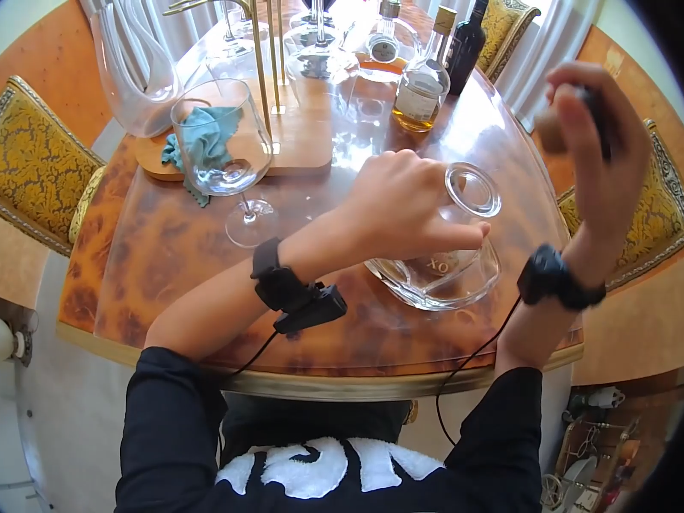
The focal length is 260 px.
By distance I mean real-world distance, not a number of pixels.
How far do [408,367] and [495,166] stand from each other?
44.5cm

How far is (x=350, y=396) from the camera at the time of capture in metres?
0.397

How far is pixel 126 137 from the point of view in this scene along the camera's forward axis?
1.321ft

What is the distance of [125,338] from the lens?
10.65 inches

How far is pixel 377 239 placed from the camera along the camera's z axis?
0.649 feet

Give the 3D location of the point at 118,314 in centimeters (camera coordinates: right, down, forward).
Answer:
(-32.8, 8.9, 27.9)

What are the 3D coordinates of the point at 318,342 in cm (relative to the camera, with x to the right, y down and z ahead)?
(-2.8, 10.6, 31.4)

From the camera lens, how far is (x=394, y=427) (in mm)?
481

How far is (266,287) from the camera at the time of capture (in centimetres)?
20.5

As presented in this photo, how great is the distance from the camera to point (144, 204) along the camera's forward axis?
0.351 meters

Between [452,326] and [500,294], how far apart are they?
109 mm

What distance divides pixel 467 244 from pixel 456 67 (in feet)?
1.912

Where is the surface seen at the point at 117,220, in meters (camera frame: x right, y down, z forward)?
(-0.389, -0.065, 0.333)

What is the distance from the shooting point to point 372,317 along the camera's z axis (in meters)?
0.333

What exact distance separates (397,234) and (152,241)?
35.9cm

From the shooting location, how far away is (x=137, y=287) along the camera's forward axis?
303 millimetres
